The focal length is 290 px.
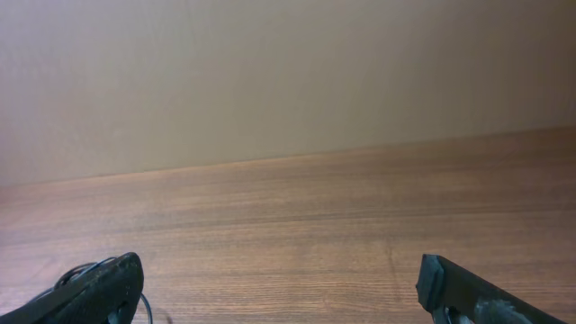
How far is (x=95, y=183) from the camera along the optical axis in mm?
666

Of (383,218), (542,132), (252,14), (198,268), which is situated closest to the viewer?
(198,268)

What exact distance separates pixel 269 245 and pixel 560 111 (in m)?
0.616

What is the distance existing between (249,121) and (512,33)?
1.663ft

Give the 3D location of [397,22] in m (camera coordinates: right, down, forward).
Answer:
(0.199, -0.246, 0.513)

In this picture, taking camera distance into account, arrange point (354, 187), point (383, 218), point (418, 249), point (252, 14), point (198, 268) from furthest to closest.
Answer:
point (252, 14)
point (354, 187)
point (383, 218)
point (198, 268)
point (418, 249)

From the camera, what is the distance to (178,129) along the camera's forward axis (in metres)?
0.637

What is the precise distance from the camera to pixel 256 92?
588 millimetres

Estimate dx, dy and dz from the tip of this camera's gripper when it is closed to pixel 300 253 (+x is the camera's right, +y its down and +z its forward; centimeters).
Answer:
(1.9, 8.1, 27.0)

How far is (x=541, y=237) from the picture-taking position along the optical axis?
1.080 ft

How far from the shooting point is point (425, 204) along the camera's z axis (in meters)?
0.415

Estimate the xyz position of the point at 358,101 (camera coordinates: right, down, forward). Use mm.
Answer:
(147, -119, 582)

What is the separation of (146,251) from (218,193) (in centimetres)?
15.9

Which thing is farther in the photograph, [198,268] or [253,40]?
[253,40]

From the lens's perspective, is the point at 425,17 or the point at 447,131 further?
the point at 447,131

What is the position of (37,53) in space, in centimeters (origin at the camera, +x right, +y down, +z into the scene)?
(-50.0, -21.7, 58.4)

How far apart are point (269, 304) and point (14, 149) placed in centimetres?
76.1

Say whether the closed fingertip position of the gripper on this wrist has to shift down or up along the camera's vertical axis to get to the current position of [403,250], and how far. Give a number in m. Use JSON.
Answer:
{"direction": "down", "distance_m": 0.071}

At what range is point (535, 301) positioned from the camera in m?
0.264

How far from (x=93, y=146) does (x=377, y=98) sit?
2.104 ft

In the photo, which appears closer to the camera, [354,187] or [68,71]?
[354,187]

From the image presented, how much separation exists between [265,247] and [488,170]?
14.82 inches

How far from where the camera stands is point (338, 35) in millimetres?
530

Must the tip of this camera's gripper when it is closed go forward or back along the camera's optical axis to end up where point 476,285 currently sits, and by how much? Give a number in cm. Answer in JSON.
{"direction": "back", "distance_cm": 2.3}

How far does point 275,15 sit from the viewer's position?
52.3 cm

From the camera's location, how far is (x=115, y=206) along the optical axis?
55.2 centimetres

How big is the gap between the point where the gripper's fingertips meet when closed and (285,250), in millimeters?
291
